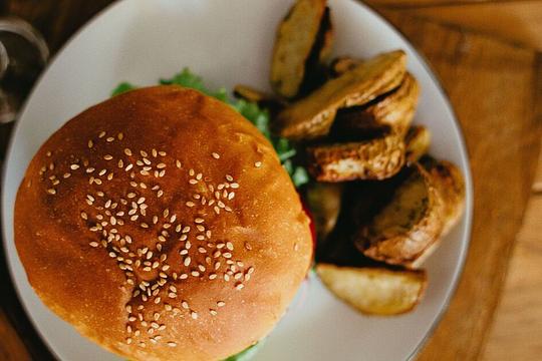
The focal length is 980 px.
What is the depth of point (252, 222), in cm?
41.9
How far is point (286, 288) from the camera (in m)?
0.430
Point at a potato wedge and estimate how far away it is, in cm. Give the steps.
Position in the image: (341, 96)
Edges: (279, 133), (405, 57)
Size in pixels = sqrt((405 - 279)**2 + (133 - 57)**2) = 147 px
Physical size ~ 6.8 cm
Distance from the camera = focal length * physical size / size in pixels = 980 * 6.8 / 147 = 45.3 cm
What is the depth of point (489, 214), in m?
0.511
